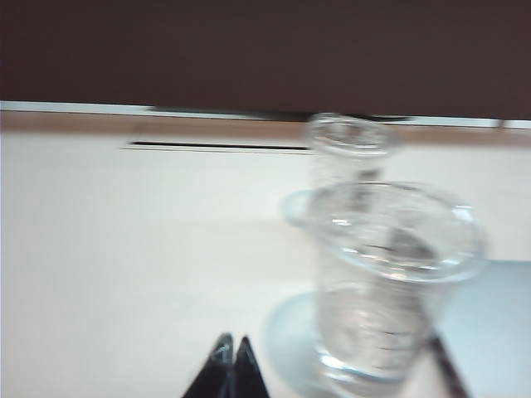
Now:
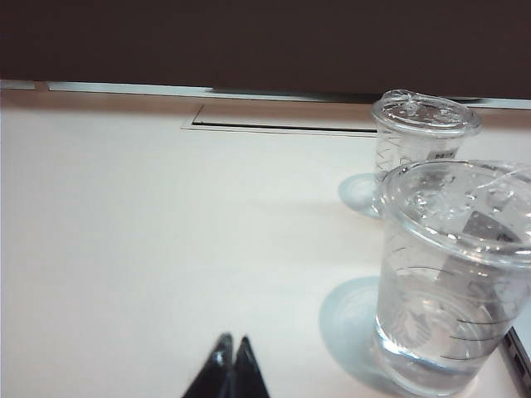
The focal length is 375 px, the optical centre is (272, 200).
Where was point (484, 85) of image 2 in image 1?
[406, 103]
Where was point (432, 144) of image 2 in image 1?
[358, 164]
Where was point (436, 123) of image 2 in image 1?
[361, 145]
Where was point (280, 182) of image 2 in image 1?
[220, 202]
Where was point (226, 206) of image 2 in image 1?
[165, 230]
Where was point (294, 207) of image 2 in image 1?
[235, 228]
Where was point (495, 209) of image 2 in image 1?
[410, 227]
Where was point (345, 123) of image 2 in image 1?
[282, 140]
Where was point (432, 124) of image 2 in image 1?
[357, 146]
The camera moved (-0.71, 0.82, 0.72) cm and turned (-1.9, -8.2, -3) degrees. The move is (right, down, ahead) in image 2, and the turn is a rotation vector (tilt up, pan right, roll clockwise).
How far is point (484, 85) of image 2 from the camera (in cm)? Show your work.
Match in image 1: (406, 103)
Lens distortion: small
Corrected for the turn = (406, 103) rotated by (1.9, 8.2, 3) degrees = (478, 92)
Shift in y = 92 − 85 = 7 px, too small to triangulate
Depth ≈ 66.5 cm
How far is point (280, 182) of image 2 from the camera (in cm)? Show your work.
Match in image 1: (220, 202)
Lens distortion: small
Corrected for the turn = (220, 202) rotated by (1.9, 8.2, 3) degrees = (274, 188)
Shift in x = 274 − 280 = -6 px, too small to triangulate
Depth ≈ 45.8 cm
